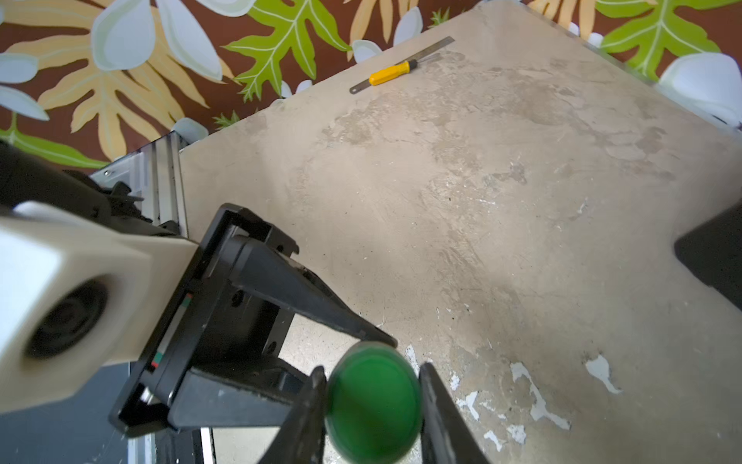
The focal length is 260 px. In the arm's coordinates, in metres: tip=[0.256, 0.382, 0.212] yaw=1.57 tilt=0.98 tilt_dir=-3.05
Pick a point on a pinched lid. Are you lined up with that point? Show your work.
Pinched lid: pixel (373, 402)
Spot straight below the gripper: (371, 380)
Offset right in the picture ~ 0.002 m
Offset up in the picture ~ -0.006 m
Picture right, in the arm's axes = (cos(yaw), sin(yaw)) = (cos(1.57), sin(1.57)) = (0.001, 1.000)
Picture up, in the arm's axes = (-sin(yaw), cos(yaw)) = (-1.000, 0.001)
Move = offset right * picture right + offset up * picture up = 0.002 * (0.001, 1.000) + (-0.006) * (-1.000, 0.001) = (0.006, 0.002) m
Target = tip + move = (0.256, 0.382) + (0.006, 0.002) = (0.262, 0.384) m
Distance to move = sqrt(0.006**2 + 0.002**2) = 0.006 m
Lined up (within 0.02 m)? 0.006 < 0.02, so yes
